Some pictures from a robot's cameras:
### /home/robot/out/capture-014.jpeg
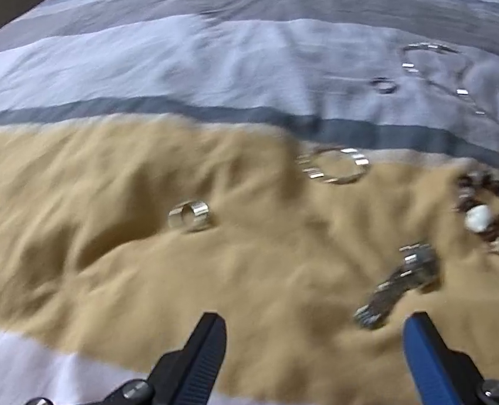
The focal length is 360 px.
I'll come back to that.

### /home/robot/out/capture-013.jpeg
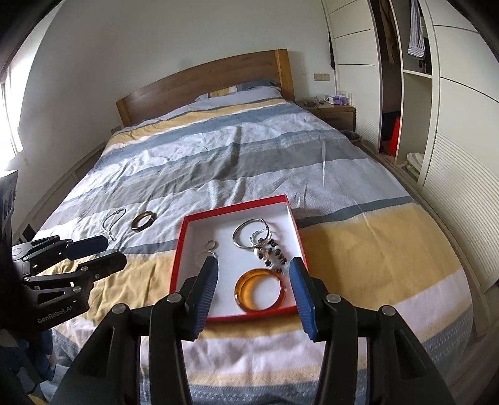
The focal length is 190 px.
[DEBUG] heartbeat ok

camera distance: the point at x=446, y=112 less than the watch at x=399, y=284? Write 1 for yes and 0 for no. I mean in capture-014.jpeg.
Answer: 0
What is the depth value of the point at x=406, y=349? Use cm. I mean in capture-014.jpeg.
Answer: Roughly 10.0cm
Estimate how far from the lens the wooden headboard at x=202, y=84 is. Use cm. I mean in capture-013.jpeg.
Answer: Roughly 150.0cm
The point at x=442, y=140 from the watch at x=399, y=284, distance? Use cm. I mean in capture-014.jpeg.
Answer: Roughly 12.3cm
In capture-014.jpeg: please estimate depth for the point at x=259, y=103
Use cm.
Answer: Roughly 26.8cm
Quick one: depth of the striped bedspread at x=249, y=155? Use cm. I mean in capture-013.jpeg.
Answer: Roughly 58.3cm
